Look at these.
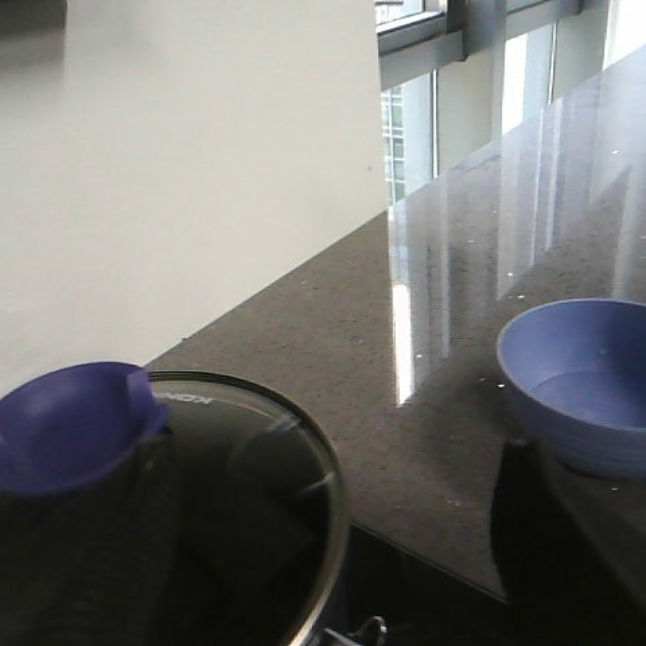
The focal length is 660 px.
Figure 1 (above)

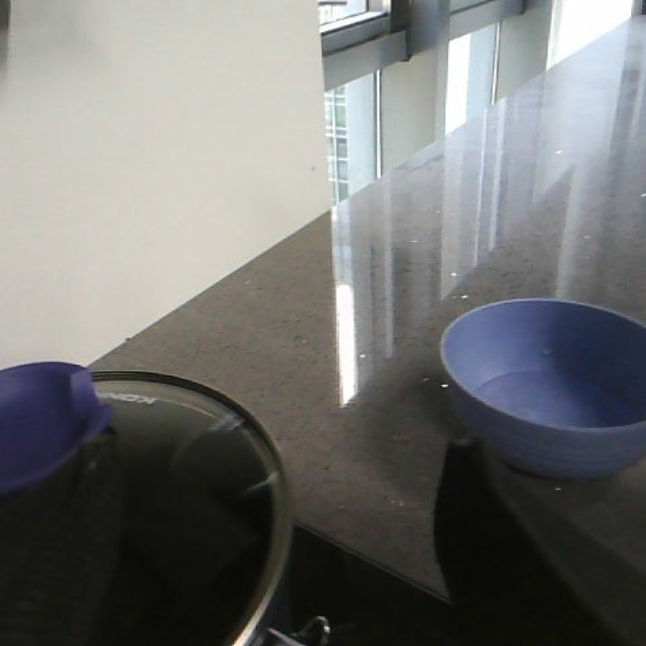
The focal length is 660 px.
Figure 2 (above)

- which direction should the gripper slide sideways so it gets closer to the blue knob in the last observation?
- left
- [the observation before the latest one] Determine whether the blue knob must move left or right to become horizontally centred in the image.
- right
